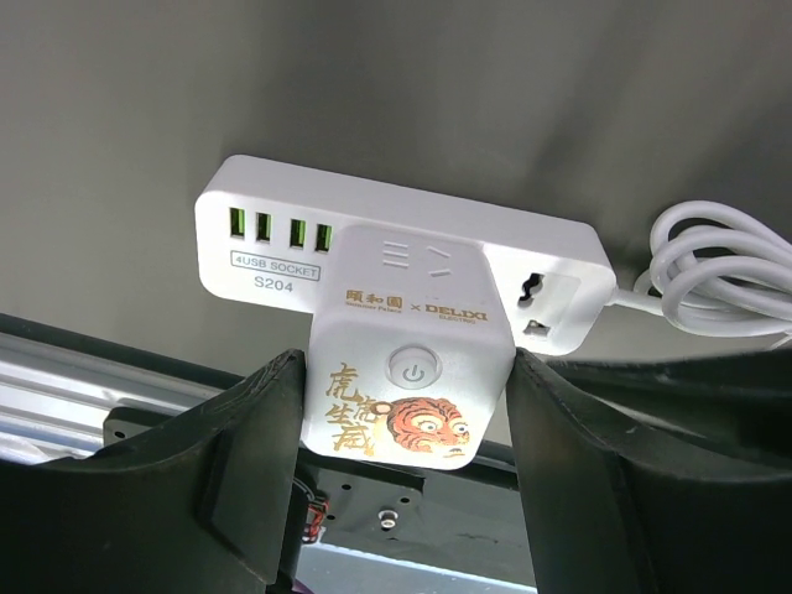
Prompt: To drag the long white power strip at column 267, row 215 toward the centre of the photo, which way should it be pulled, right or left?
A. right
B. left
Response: A

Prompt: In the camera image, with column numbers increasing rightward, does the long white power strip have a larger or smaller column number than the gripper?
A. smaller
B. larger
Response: A

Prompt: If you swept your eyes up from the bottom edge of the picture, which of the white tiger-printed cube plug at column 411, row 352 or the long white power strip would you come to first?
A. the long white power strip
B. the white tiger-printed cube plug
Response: B

